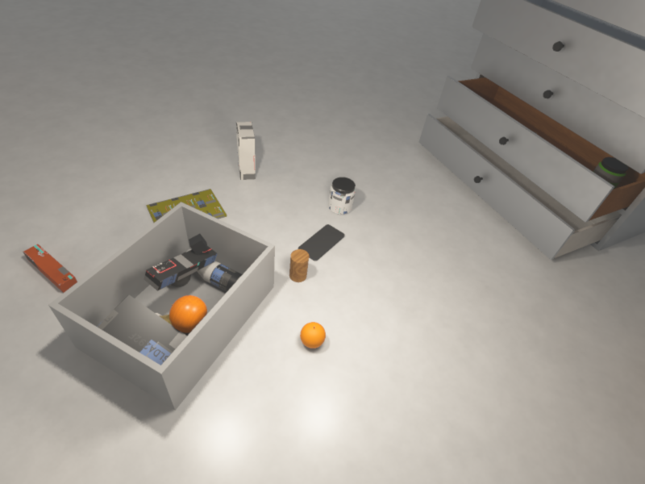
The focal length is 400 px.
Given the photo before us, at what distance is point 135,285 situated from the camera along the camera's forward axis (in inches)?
41.09

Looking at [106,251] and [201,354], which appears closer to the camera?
[201,354]

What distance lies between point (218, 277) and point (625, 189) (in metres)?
1.197

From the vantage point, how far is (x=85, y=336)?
85.2cm

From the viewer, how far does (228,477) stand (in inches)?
31.43

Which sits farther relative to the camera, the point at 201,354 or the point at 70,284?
the point at 70,284

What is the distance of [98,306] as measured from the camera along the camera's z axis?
3.128ft

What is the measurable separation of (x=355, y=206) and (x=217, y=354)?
2.335 ft

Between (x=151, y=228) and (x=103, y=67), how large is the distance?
4.659ft

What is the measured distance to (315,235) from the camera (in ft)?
4.245

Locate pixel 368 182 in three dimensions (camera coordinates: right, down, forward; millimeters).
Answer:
(177, -226, 1537)

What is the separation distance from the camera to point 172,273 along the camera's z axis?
0.959m

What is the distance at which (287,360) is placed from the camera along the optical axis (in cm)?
98.6

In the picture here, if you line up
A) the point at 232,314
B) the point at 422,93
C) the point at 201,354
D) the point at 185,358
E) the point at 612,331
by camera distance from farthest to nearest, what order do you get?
the point at 422,93 → the point at 612,331 → the point at 232,314 → the point at 201,354 → the point at 185,358

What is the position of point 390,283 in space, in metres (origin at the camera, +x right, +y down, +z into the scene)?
(0.202, 0.123, 1.195)

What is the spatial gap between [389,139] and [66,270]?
1.311 metres

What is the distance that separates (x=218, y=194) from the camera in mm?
1396

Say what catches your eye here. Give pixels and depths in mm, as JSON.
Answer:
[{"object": "phone", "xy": [322, 242], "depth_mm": 1274}, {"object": "block", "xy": [197, 244], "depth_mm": 1028}, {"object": "box", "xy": [246, 150], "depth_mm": 1384}]
